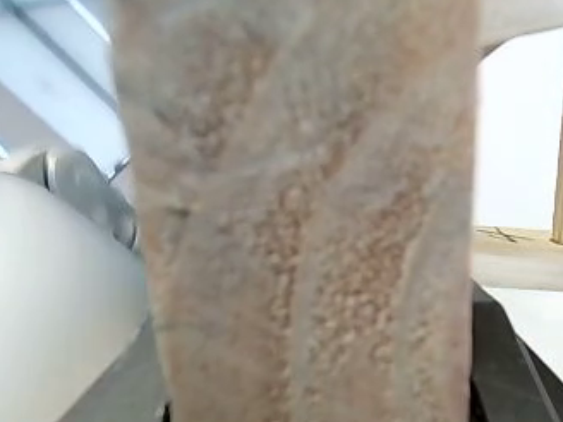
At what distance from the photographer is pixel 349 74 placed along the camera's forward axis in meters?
0.054

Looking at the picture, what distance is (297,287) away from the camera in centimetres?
5.6

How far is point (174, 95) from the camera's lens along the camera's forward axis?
56mm

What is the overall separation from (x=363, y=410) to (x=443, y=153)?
30 millimetres

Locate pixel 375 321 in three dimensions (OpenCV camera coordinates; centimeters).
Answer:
(1.0, 1.2, 5.6)

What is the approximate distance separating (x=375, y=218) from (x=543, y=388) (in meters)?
0.029

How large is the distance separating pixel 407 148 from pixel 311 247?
14 millimetres

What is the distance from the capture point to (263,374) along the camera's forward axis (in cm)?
5.7

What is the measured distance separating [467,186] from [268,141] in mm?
21

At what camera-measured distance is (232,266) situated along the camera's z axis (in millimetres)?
56

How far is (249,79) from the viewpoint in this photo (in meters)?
0.055

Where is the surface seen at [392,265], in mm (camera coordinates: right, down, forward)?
(12, 6, 55)

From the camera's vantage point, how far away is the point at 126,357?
68 millimetres

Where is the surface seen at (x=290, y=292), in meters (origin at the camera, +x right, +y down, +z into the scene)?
(0.001, 0.009, 0.056)

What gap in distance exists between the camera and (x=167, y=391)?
6.1cm

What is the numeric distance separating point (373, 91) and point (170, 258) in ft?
0.090

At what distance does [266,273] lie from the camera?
56mm

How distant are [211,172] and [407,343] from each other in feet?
0.093
